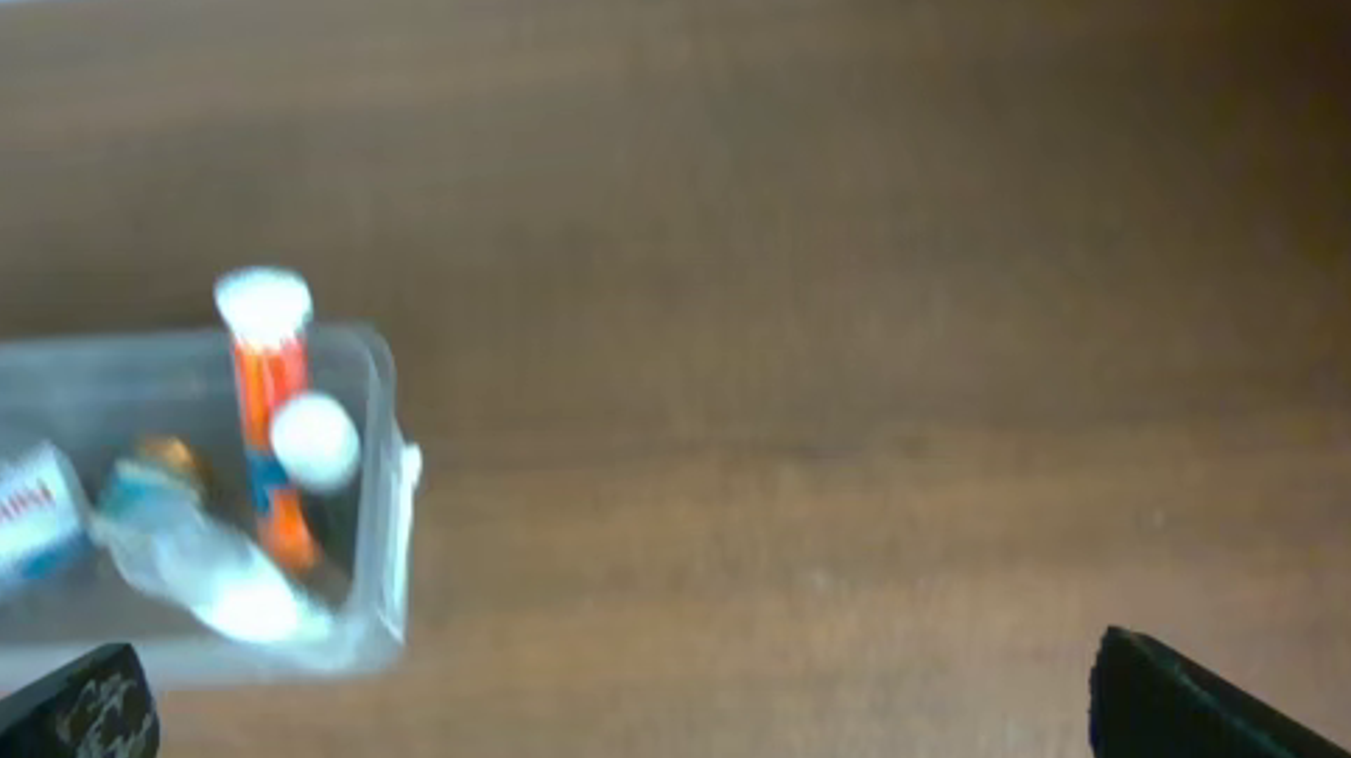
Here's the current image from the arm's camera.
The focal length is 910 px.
### will need to grip the white bottle cap at (261,295), how wide is it
(Unit: cm) Use a full sentence.
Side to side, the width of the white bottle cap at (261,295) is about 3.5 cm.

### At what distance from the camera does the white bottle cap at (261,295) appear in cm? Use a full sentence.
From where the picture was taken, the white bottle cap at (261,295) is about 34.7 cm away.

